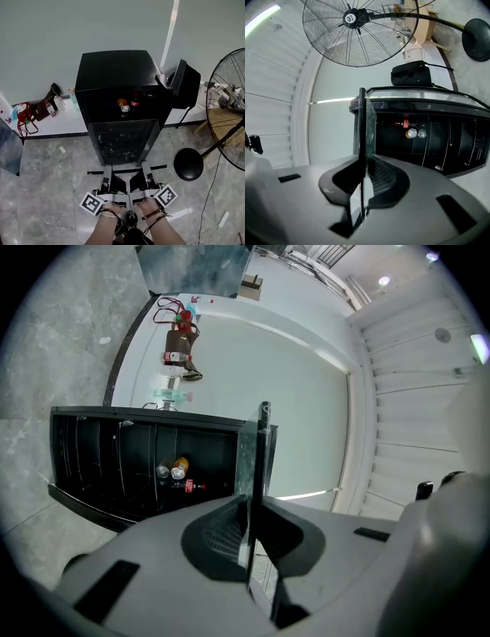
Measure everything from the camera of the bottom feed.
quick check: the surface at (260, 366) or the surface at (179, 358) closer to cam?
Answer: surface at (179, 358)
How far is the surface at (330, 363) from where the picture was taken? I need it in millimeters. Leave out the unit.
Answer: 1221
Straight-line distance, the surface at (330, 363) to the surface at (179, 358)? I need it in millimeters. Leave out the unit.
Answer: 1799
